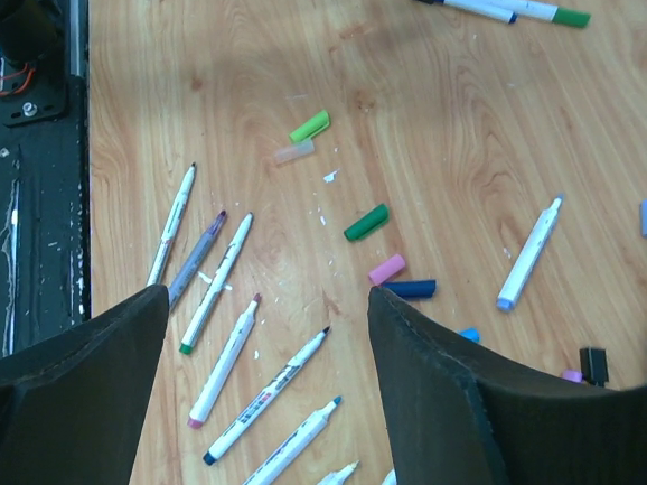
- Side offset from my fingertips to the white marker located at (250, 413)? Roughly is fine.
- left: 0.02 metres
- Please report the left/right offset of the white pen located at (508, 296) from the gripper. Roughly is fine.
- right: 0.18 metres
- How far ahead of the fingertips, in the direction they point, is the white marker located at (250, 413)? Roughly is fine.
- around 0.03 metres
- Distance the end effector must still advance to draw even with the white pen located at (508, 296)? Roughly is fine.
- around 0.10 metres
